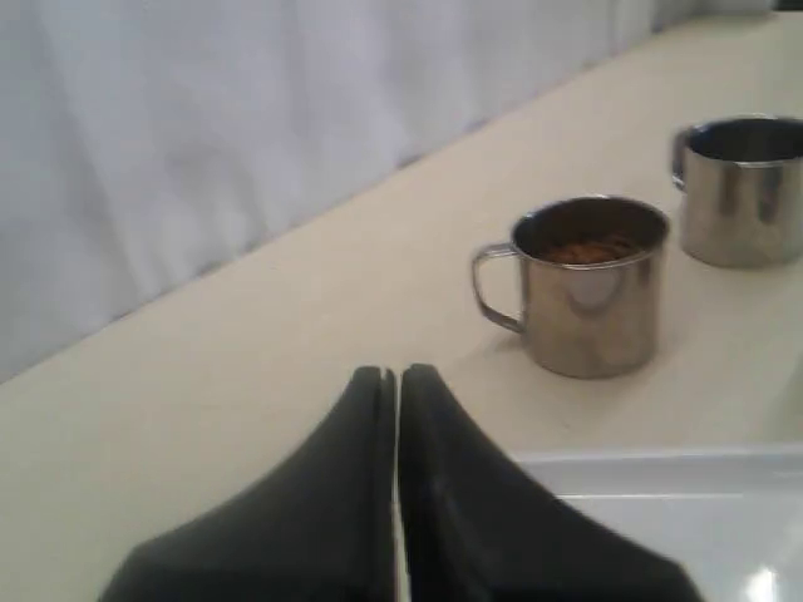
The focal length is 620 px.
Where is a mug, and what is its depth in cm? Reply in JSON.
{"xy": [586, 325], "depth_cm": 35.5}
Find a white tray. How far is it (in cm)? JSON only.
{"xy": [720, 511], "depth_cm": 28.4}
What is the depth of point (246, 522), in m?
0.062
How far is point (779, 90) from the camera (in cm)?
71.6
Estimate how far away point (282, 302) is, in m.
0.542
